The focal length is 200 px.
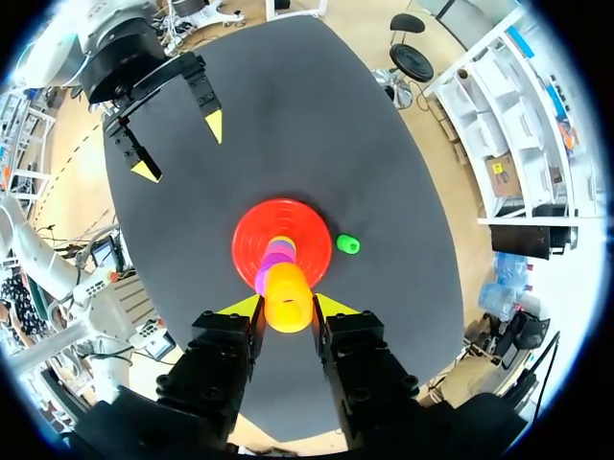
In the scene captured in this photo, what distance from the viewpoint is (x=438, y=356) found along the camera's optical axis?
373mm

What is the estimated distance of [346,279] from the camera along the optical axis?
35.9 cm

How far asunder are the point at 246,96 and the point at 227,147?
11.7 cm

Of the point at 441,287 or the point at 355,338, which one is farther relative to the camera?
the point at 441,287

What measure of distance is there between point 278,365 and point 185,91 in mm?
638

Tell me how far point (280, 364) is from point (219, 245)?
0.282 meters

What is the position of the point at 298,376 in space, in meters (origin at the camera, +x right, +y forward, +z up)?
(0.008, 0.358, -0.340)

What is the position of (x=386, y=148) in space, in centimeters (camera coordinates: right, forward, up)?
(18.1, 35.6, 15.1)

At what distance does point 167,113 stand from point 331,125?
0.357 metres

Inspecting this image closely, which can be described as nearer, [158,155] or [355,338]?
[355,338]

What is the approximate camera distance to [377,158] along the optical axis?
356mm

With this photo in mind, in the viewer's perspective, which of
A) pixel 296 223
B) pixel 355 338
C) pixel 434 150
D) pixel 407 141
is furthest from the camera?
pixel 434 150

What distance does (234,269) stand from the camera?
0.350 metres

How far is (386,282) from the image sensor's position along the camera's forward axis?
14.26 inches

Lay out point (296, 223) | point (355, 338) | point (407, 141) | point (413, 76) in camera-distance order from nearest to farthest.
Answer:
point (355, 338) → point (296, 223) → point (407, 141) → point (413, 76)

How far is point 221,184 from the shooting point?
345 mm

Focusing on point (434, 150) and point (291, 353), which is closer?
point (291, 353)

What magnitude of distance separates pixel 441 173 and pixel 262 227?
138.4cm

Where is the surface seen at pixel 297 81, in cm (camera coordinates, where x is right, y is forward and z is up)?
(0.5, 34.5, 29.4)

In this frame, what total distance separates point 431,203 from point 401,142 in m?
0.144

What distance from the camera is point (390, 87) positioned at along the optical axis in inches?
43.40

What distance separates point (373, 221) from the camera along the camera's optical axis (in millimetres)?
358

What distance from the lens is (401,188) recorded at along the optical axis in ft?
1.177
